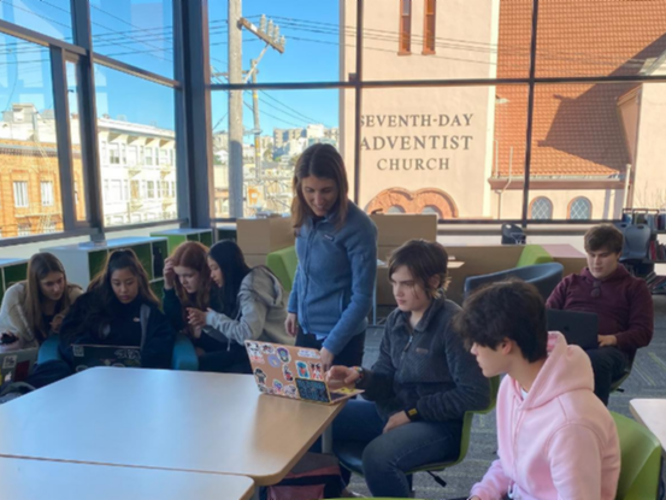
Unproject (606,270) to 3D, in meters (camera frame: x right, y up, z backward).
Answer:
(1.38, -0.10, -2.60)

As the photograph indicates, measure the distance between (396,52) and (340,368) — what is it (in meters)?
5.46

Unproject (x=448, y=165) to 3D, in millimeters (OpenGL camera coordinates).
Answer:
(1530, 1116, -6795)

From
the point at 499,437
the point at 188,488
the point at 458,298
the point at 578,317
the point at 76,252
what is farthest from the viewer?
the point at 458,298

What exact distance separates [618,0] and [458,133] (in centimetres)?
251

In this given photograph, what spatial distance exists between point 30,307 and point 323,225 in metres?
1.67

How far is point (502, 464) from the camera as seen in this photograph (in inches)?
52.5

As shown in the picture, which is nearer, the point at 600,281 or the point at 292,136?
the point at 600,281

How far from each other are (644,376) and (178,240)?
422cm

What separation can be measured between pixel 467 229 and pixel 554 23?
261 centimetres

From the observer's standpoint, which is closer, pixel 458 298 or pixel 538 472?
pixel 538 472

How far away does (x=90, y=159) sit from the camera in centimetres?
455

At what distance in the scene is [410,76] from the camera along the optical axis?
6175mm

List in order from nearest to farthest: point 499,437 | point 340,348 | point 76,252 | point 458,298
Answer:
point 499,437 → point 340,348 → point 76,252 → point 458,298

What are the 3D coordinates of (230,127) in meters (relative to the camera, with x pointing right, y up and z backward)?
(-1.31, 1.57, -6.54)

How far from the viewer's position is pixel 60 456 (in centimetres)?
130

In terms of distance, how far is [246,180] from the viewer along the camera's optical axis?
22.2 feet

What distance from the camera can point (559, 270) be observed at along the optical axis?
3351 mm

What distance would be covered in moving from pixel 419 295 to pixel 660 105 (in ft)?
20.1

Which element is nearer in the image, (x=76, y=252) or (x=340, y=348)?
(x=340, y=348)

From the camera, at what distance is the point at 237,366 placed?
253cm

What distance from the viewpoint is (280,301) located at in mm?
2472

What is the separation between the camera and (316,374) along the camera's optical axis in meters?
1.53
